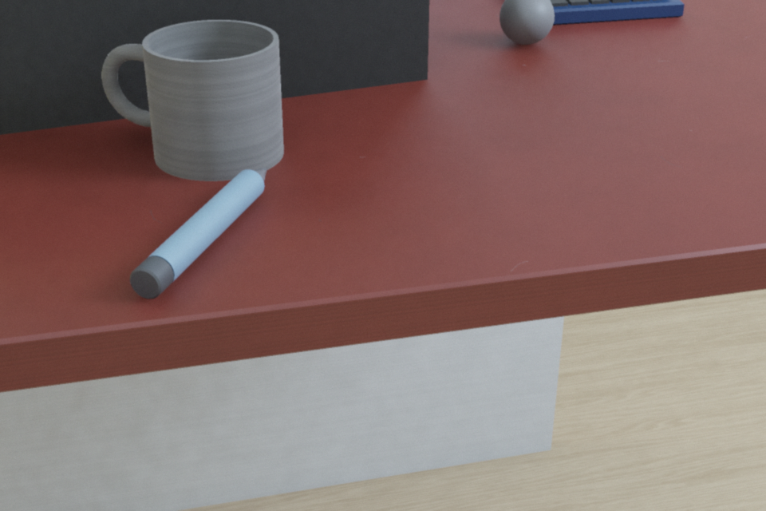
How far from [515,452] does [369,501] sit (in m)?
0.277

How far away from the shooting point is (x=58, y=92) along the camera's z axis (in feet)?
2.353

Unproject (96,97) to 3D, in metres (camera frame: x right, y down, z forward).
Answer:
(-0.193, -0.107, 0.728)

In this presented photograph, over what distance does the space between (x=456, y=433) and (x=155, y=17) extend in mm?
1227

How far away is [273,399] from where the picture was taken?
5.565 feet

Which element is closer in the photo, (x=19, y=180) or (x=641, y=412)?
(x=19, y=180)

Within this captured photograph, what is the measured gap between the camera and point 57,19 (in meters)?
0.696

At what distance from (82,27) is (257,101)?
0.146 meters

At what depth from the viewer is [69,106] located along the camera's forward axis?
2.377 ft

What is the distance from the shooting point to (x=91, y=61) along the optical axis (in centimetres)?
71.6

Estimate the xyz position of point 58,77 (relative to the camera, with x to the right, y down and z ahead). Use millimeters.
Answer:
(-214, -117, 713)

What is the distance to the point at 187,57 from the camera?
0.691 metres

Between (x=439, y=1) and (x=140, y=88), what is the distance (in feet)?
1.177

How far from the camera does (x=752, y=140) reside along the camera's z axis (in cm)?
71.1

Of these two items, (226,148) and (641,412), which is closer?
(226,148)

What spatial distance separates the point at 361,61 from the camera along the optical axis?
786mm

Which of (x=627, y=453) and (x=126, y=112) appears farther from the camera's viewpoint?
(x=627, y=453)
